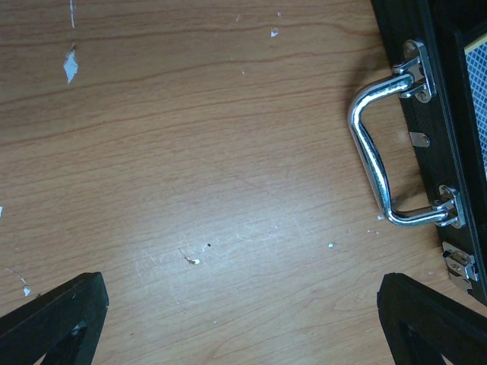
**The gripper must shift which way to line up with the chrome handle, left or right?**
From what I can see, right.

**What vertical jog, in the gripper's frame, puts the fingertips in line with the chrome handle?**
Looks like 54 millimetres up.

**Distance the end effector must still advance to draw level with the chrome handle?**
Approx. 95 millimetres.

